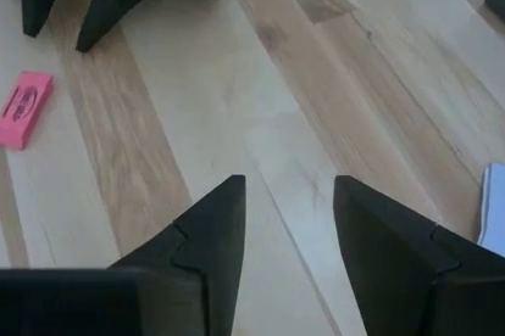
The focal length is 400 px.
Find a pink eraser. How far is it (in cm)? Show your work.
Pixel: (15, 123)
Edge pixels: (4, 145), (38, 74)
Size in pixels = √((38 − 4)² + (145 − 74)²) = 79 px
True size ≈ 4.9 cm
Depth = focal length × true size ÷ size in pixels = 400 × 4.9 ÷ 79 = 24.8 cm
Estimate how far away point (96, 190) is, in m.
0.228
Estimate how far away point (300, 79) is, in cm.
27.3
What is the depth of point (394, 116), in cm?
26.5
